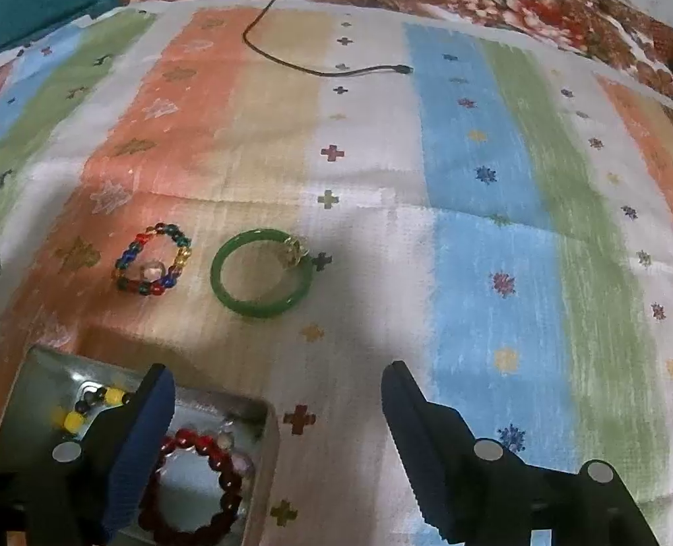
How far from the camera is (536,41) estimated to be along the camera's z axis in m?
0.560

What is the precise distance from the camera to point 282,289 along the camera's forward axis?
0.278 metres

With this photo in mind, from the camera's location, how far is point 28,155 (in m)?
0.326

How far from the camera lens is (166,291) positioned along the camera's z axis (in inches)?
10.56

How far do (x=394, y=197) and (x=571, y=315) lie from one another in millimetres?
174

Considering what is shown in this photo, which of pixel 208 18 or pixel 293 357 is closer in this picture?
pixel 293 357

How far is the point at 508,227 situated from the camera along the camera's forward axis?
0.317 m

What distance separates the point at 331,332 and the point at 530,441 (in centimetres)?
15.5

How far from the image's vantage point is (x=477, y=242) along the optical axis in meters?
0.305

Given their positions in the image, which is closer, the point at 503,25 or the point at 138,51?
the point at 138,51

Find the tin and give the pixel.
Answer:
[247,542]

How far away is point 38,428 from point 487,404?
0.907ft

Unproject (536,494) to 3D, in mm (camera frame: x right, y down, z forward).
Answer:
(43, 45, 68)

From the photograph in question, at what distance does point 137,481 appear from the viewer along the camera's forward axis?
0.255ft

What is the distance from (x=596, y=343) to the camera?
0.272m

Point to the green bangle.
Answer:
(263, 272)

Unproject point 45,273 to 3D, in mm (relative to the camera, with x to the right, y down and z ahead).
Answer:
(-225, 1, 258)

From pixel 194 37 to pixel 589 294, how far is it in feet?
1.793

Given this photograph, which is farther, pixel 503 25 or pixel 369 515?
pixel 503 25
